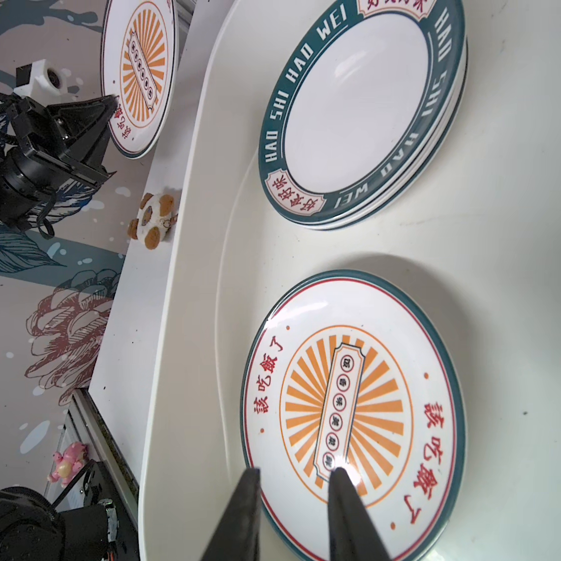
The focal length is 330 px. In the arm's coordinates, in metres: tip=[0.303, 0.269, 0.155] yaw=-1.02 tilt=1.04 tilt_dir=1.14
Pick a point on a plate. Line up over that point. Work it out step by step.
Plate: pixel (349, 385)
Where the gripper would land: (443, 450)
Error right in the image ≈ -0.063 m
Error up in the image ≈ 0.035 m
Image right, in the arm's axes = (cos(yaw), sin(yaw)) = (cos(-1.02), sin(-1.02)) = (0.523, -0.852)
Image up, in the arm's axes = (-sin(yaw), cos(yaw)) = (0.852, 0.523)
Move = error right * image right + error up * image up = -0.063 * (0.523, -0.852) + 0.035 * (0.852, 0.523) = (-0.003, 0.072) m
Goal = tip + move = (0.303, 0.269) + (-0.003, 0.072) = (0.300, 0.341) m
Length of the move = sqrt((-0.003)^2 + 0.072^2) = 0.072 m
Lined up before the move (within 0.02 m)? 0.072 >= 0.02, so no
